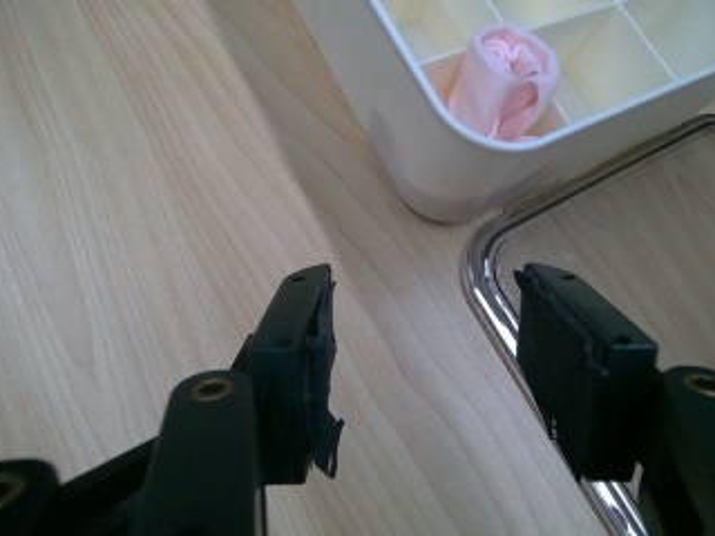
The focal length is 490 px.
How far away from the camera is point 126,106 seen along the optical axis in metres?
0.225

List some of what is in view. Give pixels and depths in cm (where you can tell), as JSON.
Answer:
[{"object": "pink rolled cloth", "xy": [506, 77], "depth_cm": 17.5}, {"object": "clear tray", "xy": [481, 278]}, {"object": "white divided bin", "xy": [439, 168], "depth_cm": 17.8}]

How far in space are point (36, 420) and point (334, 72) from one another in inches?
7.52

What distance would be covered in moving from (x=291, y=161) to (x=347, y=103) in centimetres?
4.3

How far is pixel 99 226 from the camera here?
0.678 ft

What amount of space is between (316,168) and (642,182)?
0.170 metres

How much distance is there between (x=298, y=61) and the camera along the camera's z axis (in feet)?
0.801

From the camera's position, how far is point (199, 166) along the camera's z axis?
22.0 centimetres

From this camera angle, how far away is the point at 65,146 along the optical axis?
0.707 ft

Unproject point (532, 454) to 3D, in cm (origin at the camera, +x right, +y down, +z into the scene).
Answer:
(7.3, 7.8, 19.8)

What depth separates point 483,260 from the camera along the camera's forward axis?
220 mm

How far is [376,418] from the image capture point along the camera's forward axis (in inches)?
7.70

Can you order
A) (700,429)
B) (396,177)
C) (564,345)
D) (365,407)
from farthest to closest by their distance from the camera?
(396,177) → (365,407) → (564,345) → (700,429)

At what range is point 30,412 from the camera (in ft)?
0.598

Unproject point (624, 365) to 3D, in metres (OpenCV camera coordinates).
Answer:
(0.038, 0.014, 0.067)

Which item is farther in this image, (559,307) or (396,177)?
(396,177)

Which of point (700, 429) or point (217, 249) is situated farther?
point (217, 249)

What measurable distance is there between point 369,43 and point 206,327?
0.127 metres
